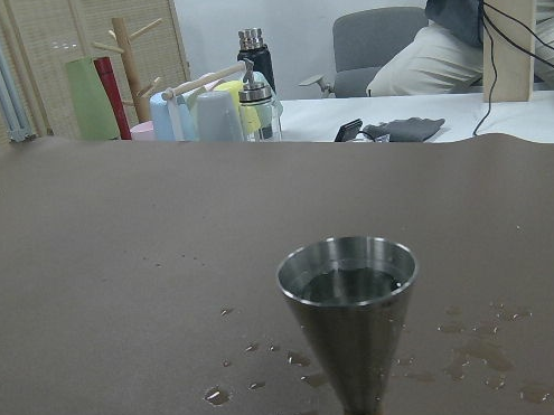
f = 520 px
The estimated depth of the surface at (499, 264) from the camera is 0.370 m.
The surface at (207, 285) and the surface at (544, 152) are 0.385 m apart.
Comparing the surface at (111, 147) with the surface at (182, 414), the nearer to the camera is the surface at (182, 414).
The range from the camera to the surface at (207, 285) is 0.404 m.
